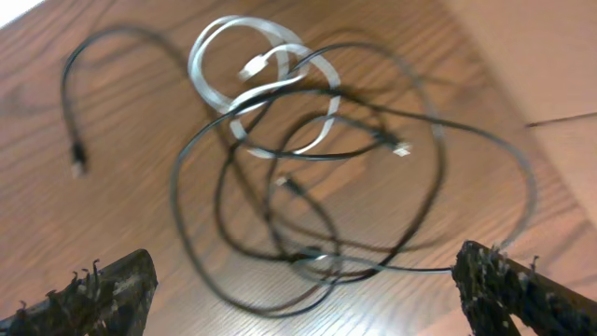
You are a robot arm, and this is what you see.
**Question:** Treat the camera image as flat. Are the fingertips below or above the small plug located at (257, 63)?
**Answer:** Below

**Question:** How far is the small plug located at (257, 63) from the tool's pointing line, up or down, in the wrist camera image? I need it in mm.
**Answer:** 36 mm up

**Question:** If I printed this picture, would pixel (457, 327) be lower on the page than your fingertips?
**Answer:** Yes

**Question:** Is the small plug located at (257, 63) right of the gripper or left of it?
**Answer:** Left

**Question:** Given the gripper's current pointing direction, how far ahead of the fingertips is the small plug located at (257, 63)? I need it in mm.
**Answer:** Approx. 276 mm

